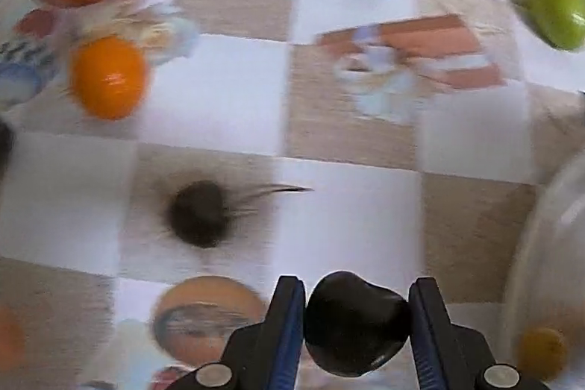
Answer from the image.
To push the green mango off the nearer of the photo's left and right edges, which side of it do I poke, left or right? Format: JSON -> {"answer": "left"}
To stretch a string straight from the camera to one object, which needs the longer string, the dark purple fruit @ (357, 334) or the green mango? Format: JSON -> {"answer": "the green mango"}
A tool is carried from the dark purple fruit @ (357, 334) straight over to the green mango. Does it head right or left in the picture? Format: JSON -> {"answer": "right"}
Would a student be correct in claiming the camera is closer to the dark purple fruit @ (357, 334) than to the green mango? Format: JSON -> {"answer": "yes"}
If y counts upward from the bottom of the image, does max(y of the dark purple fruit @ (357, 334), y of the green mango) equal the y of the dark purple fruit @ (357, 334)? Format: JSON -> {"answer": "no"}
